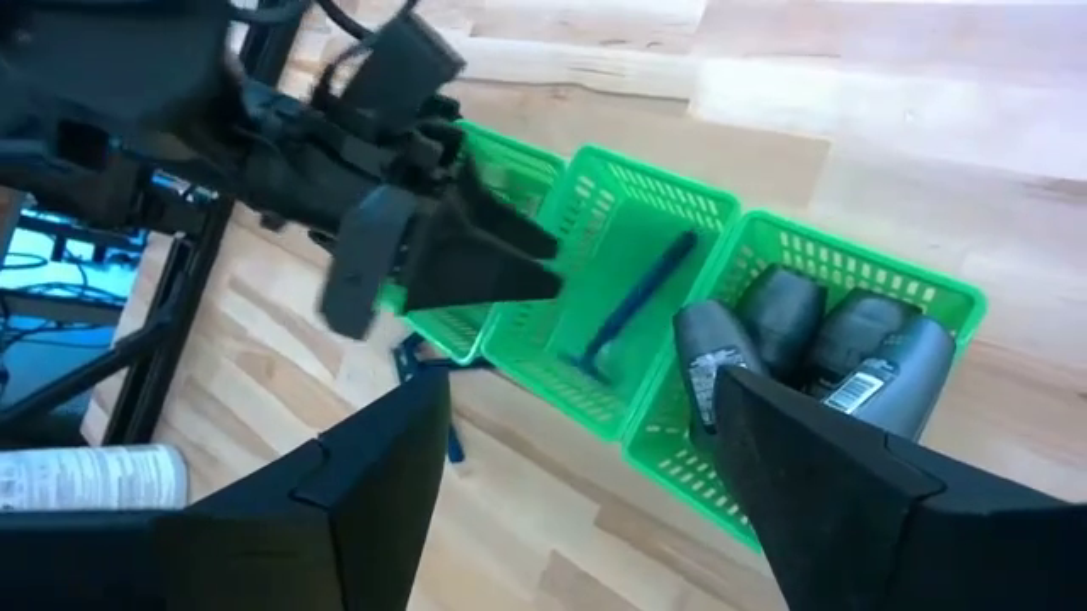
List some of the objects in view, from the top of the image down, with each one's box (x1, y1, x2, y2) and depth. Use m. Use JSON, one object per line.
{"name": "green plastic basket", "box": [482, 146, 739, 440], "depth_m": 0.387}
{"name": "green plastic basket", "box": [623, 212, 987, 548], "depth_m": 0.319}
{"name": "black bottle", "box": [735, 265, 827, 385], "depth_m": 0.283}
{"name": "black bottle", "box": [802, 289, 921, 399], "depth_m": 0.265}
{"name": "black bottle", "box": [673, 299, 766, 451], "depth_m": 0.270}
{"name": "black bottle", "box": [822, 316, 956, 441], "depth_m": 0.219}
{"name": "white labeled bottle", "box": [0, 445, 189, 511], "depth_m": 0.597}

